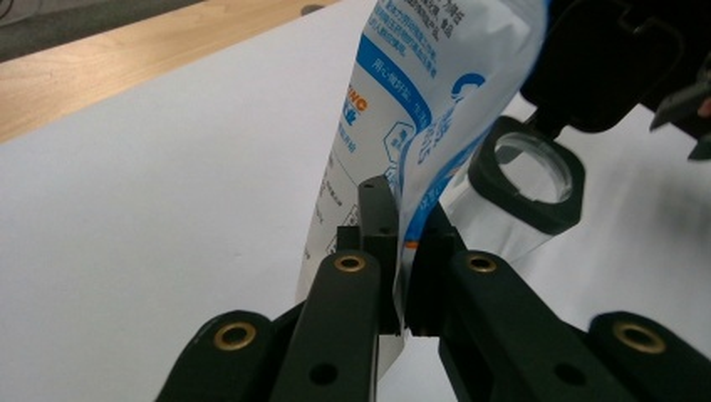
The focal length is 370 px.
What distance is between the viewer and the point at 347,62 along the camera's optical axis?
0.38 meters

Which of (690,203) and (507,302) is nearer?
(507,302)

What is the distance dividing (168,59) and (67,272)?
0.22 m

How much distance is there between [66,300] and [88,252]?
29mm

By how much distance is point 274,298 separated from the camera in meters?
0.23

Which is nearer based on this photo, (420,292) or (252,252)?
(420,292)

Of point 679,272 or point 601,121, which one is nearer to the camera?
point 601,121

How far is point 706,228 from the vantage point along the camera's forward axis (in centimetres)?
38.4

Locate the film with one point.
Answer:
[420, 126]

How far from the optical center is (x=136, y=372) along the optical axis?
0.19 m

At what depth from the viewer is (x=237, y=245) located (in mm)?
239

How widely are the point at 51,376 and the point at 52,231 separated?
0.08 m

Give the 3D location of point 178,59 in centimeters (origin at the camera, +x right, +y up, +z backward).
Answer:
(-16.8, 13.5, -34.4)

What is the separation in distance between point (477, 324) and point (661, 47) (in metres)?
0.25

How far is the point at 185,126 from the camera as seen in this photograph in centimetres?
27.9

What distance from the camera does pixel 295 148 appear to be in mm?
297

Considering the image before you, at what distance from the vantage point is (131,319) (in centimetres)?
20.0

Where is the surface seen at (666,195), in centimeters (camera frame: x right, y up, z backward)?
(34.2, 0.7, -39.7)
